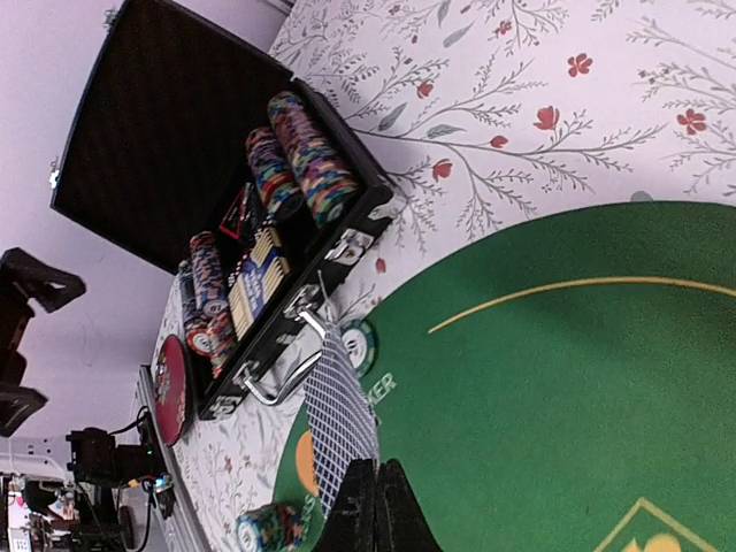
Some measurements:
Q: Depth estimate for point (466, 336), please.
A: ~20.0 cm
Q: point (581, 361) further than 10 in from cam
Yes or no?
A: no
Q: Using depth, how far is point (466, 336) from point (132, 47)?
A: ~40.9 cm
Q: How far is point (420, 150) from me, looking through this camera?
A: ~25.4 cm
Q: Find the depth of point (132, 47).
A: ~30.5 cm
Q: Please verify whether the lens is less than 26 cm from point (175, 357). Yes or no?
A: no
